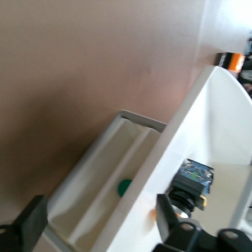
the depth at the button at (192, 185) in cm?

Approx. 24.2 cm

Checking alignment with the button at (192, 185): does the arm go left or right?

Right

